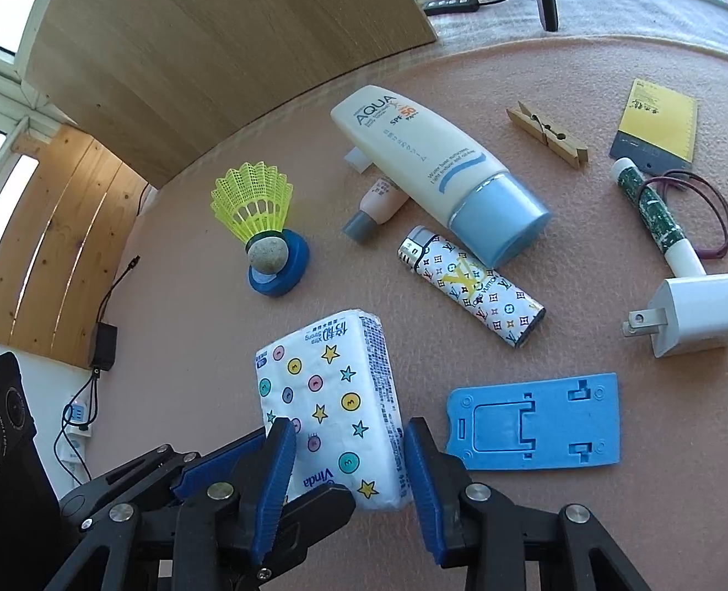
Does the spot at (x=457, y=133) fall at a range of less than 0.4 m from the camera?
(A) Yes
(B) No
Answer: A
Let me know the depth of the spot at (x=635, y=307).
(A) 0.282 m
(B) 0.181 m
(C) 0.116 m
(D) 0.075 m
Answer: C
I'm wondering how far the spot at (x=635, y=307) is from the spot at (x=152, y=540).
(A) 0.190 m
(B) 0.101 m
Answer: A
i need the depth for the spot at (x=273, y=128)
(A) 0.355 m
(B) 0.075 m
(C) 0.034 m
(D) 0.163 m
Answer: A
